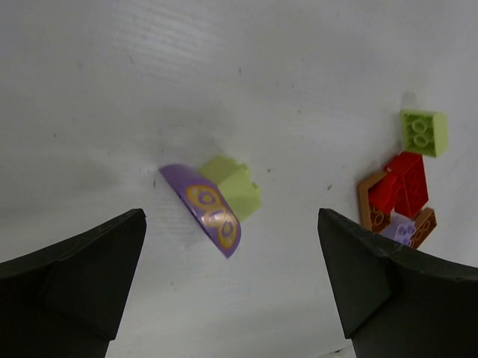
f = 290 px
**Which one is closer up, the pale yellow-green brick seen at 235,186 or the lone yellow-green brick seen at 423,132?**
the pale yellow-green brick

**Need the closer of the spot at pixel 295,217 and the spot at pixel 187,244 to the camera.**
the spot at pixel 187,244

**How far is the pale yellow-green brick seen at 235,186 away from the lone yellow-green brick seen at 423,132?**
207 mm

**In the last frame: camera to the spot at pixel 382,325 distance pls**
84 mm

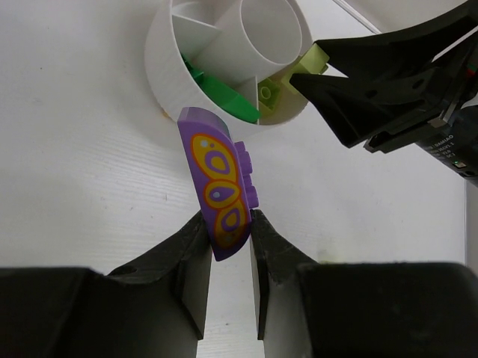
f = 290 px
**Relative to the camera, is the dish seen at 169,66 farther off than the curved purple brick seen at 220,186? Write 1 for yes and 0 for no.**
1

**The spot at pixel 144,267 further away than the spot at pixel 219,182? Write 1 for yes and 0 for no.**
0

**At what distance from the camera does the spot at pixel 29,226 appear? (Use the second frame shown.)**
228 mm

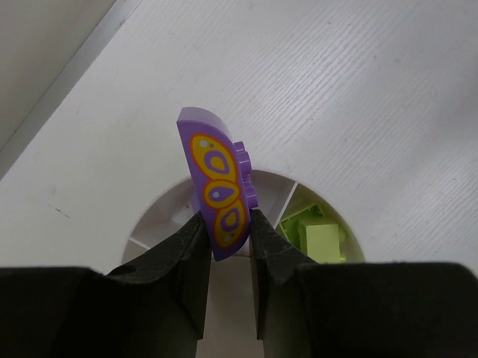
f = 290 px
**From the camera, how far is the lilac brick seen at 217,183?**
117 mm

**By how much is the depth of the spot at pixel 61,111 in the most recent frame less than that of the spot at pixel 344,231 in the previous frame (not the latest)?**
165 mm

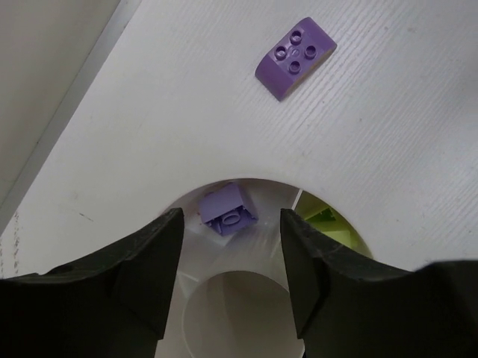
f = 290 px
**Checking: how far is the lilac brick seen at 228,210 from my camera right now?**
201 mm

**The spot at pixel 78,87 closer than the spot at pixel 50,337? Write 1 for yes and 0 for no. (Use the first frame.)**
0

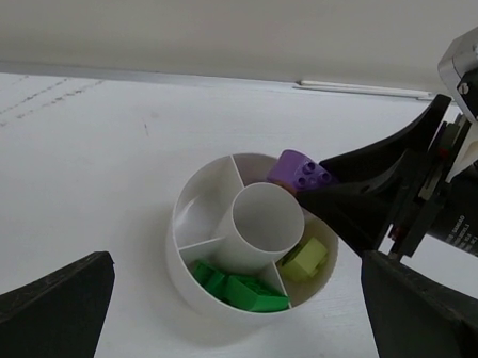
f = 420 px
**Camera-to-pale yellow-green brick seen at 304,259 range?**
367 mm

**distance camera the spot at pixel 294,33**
531 mm

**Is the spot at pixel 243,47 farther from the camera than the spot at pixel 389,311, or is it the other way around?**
the spot at pixel 243,47

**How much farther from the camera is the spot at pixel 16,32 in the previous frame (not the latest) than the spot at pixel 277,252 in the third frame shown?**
141 mm

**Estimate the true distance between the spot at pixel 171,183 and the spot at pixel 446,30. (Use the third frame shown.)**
268 mm

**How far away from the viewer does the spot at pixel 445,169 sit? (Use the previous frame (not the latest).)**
229 mm

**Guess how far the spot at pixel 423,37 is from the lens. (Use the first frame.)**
260 mm

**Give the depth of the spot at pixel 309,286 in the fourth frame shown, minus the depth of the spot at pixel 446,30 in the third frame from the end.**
-152 mm

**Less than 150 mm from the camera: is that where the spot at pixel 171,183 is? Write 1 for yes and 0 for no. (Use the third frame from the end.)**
0

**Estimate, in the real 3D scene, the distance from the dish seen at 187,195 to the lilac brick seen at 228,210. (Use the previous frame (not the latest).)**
73 mm

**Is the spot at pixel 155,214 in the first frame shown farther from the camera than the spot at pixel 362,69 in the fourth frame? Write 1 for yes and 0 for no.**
0

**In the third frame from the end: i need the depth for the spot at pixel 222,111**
257 mm

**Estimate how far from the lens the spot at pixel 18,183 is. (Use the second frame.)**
226 mm

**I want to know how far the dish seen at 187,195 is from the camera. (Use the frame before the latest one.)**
262 mm

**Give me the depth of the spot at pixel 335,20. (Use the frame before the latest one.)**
235 mm

